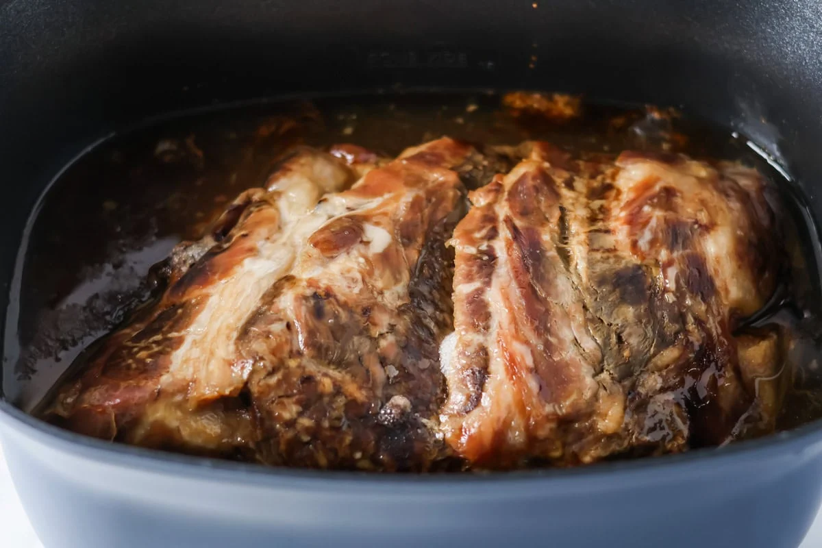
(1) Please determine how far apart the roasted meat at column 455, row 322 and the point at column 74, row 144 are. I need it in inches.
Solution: It's about 6.8in.
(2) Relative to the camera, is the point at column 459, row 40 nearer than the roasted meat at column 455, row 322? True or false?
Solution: false
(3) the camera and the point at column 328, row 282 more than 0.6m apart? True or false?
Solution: false
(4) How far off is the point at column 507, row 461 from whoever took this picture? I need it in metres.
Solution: Approximately 0.362m.
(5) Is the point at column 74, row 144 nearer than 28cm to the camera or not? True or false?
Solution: false
